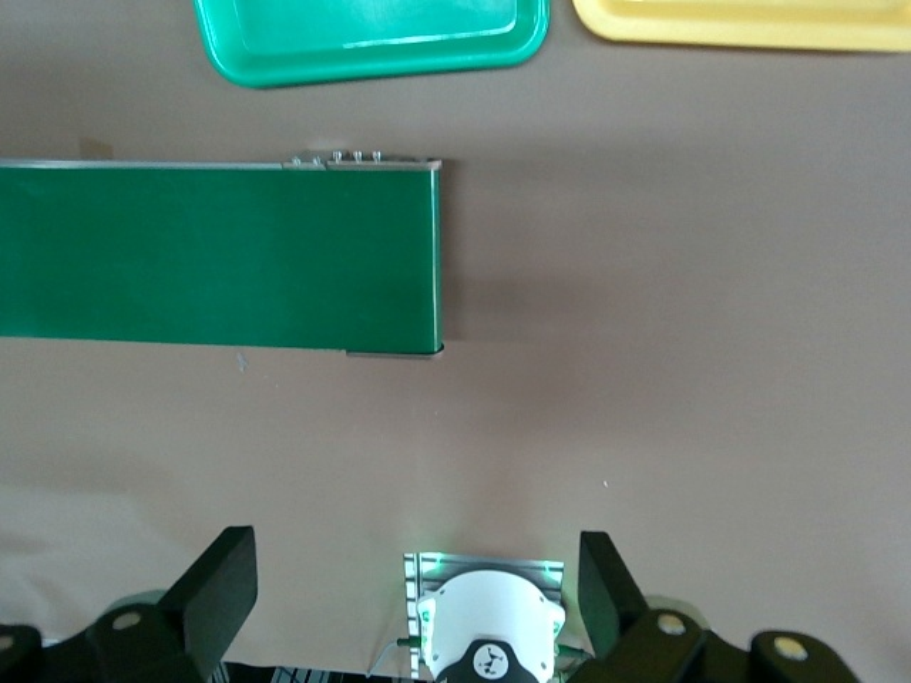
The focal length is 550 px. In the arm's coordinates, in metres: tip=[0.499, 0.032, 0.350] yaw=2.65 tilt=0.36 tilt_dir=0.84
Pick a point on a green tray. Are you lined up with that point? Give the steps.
Green tray: pixel (264, 43)
Spot straight below the gripper: (476, 229)
Gap right in the picture ≈ -0.163 m
Gap up in the picture ≈ 0.148 m
Picture right, in the arm's axes = (cos(yaw), sin(yaw)) = (cos(2.65), sin(2.65)) = (-0.882, 0.472)
Picture up, in the arm's axes = (-sin(yaw), cos(yaw)) = (-0.472, -0.882)
Move = gap right × picture right + gap up × picture up = -0.163 × (-0.882, 0.472) + 0.148 × (-0.472, -0.882) = (0.074, -0.207) m
Target = tip + move = (0.499, 0.032) + (0.074, -0.207) = (0.573, -0.175) m
Length of the move = √(0.074² + (-0.207)²) = 0.220 m
Lined up (within 0.02 m)? 0.220 ≥ 0.02, so no
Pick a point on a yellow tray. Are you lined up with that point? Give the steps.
Yellow tray: pixel (792, 24)
Spot straight below the gripper: (476, 229)
Gap right in the picture ≈ 0.217 m
Gap up in the picture ≈ 0.151 m
Picture right, in the arm's axes = (cos(yaw), sin(yaw)) = (cos(2.65), sin(2.65)) = (-0.882, 0.472)
Picture up, in the arm's axes = (-sin(yaw), cos(yaw)) = (-0.472, -0.882)
Move = gap right × picture right + gap up × picture up = 0.217 × (-0.882, 0.472) + 0.151 × (-0.472, -0.882) = (-0.263, -0.031) m
Target = tip + move = (0.499, 0.032) + (-0.263, -0.031) = (0.236, 0.001) m
Length of the move = √((-0.263)² + (-0.031)²) = 0.265 m
Lined up (within 0.02 m)? 0.265 ≥ 0.02, so no
